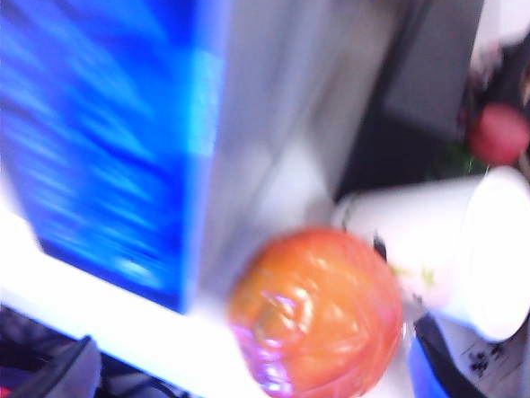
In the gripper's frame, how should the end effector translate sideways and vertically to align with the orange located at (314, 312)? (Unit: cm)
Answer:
The alignment correction needed for the orange located at (314, 312) in the tool frame is 1.6 centimeters right and 4.2 centimeters down.
